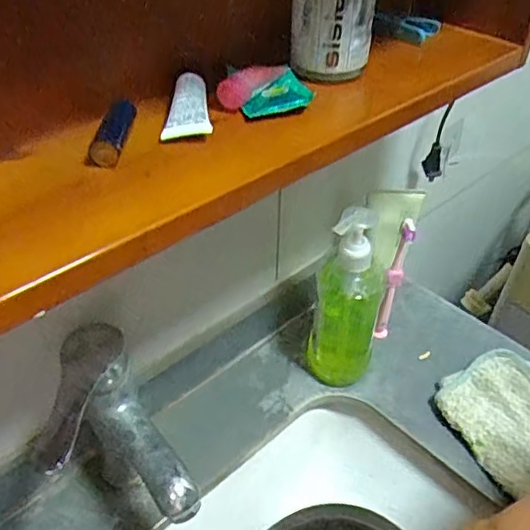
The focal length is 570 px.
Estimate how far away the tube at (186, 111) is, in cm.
34.0
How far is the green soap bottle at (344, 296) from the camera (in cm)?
54.9
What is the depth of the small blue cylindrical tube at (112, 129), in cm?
31.7
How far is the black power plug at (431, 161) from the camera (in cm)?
67.6
